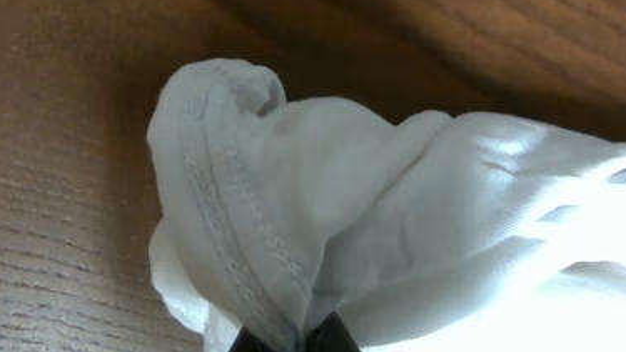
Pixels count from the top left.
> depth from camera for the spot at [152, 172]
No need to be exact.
Close to 0.16 metres.
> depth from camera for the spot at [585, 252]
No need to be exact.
Close to 0.19 metres.
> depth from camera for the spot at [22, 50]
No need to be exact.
Close to 0.15 metres.
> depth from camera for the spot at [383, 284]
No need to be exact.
Close to 0.16 metres.
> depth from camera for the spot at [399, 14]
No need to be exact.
Close to 0.18 metres.
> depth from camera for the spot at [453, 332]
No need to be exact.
Close to 0.18 metres.
